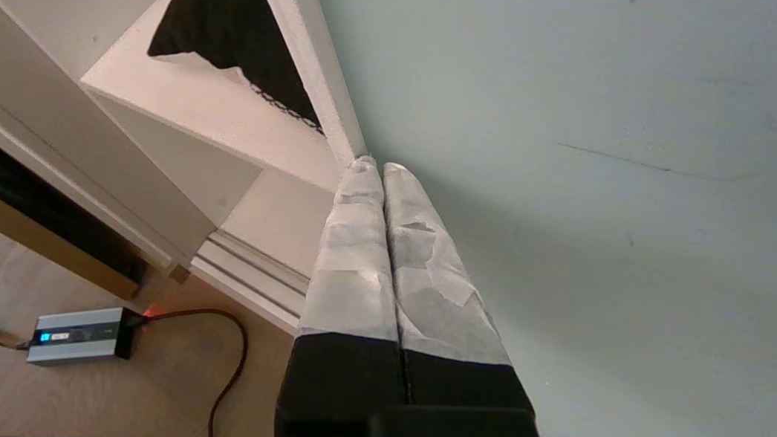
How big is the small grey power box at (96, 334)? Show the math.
Actual size ~ 23.3 cm
Opposite edges: (31, 340), (134, 331)
Size in pixels = sqrt((134 - 31)**2 + (340 - 331)**2) = 103 px
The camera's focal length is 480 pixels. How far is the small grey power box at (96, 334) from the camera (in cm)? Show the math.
Depth = focal length * actual size / size in pixels = 480 * 23.3 / 103 = 108.6 cm
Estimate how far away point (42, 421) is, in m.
0.998
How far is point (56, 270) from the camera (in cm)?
119.2
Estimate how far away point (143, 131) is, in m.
0.766
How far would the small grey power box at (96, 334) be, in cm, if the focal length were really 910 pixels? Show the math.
Depth = focal length * actual size / size in pixels = 910 * 23.3 / 103 = 205.9 cm
